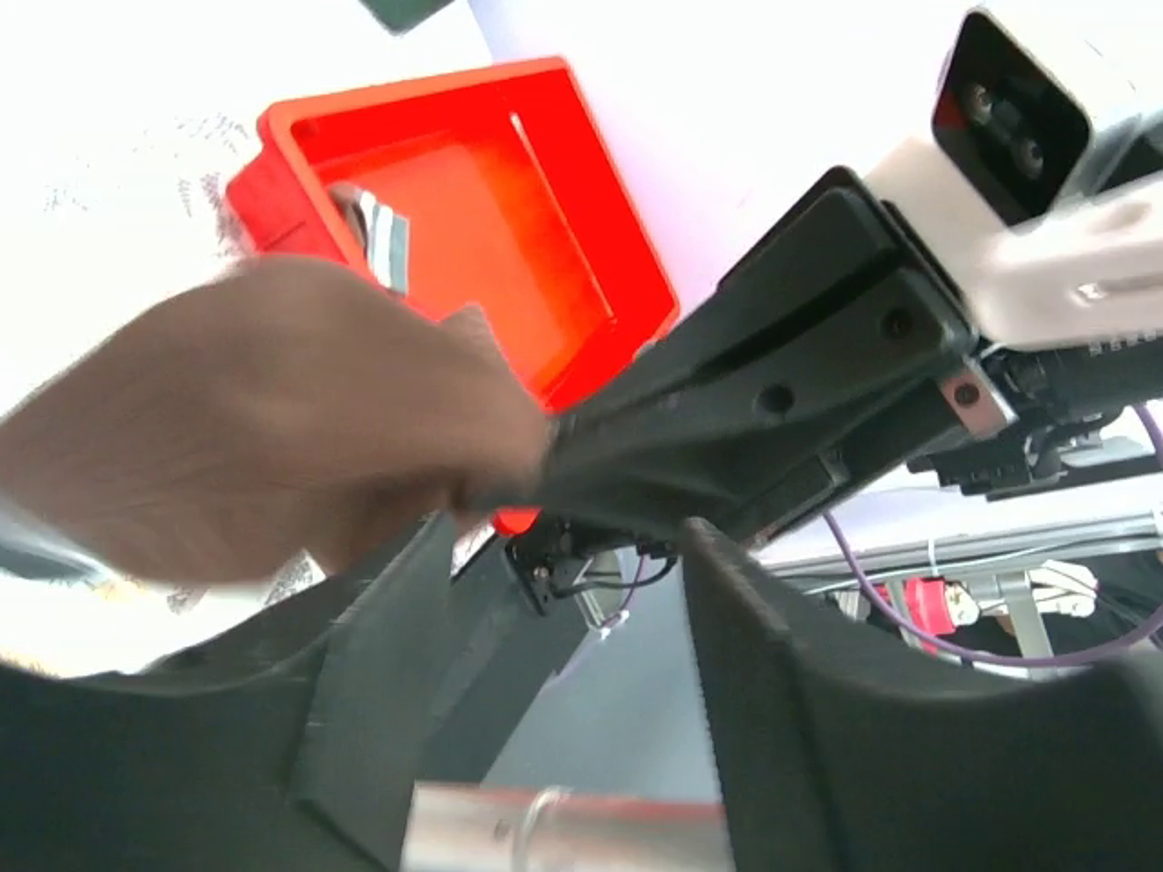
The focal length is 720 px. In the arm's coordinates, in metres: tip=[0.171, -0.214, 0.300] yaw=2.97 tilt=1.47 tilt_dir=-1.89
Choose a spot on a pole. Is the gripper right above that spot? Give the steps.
Pole: at (546, 827)
Where the gripper would land: (10, 678)
Offset right in the image ≈ 0.018 m
Offset up in the image ≈ -0.055 m
Image right, in the arm's axes = (cos(yaw), sin(yaw)) = (cos(2.97), sin(2.97)) = (-0.985, 0.171)
Image up, in the arm's axes = (-sin(yaw), cos(yaw)) = (-0.171, -0.985)
Move = offset right × image right + offset up × image up = 0.018 × (-0.985, 0.171) + (-0.055) × (-0.171, -0.985) = (-0.008, 0.057) m
New position = tip + move = (0.171, -0.214) + (-0.008, 0.057) = (0.163, -0.157) m
Length of the move = √((-0.008)² + 0.057²) = 0.058 m
Lined up (within 0.02 m)? 0.058 ≥ 0.02, so no
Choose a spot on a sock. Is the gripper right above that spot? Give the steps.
Sock: at (255, 436)
Where the gripper would land: (10, 678)
Offset right in the image ≈ -0.044 m, ignoring height (the point only appears right of the landing spot because of the viewpoint)
Offset up in the image ≈ 0.018 m
Image right, in the arm's axes = (cos(yaw), sin(yaw)) = (cos(2.97), sin(2.97)) = (-0.985, 0.171)
Image up, in the arm's axes = (-sin(yaw), cos(yaw)) = (-0.171, -0.985)
Move = offset right × image right + offset up × image up = -0.044 × (-0.985, 0.171) + 0.018 × (-0.171, -0.985) = (0.040, -0.025) m
New position = tip + move = (0.171, -0.214) + (0.040, -0.025) = (0.211, -0.239) m
Length of the move = √(0.040² + (-0.025)²) = 0.047 m
Lined up (within 0.02 m)? 0.047 ≥ 0.02, so no
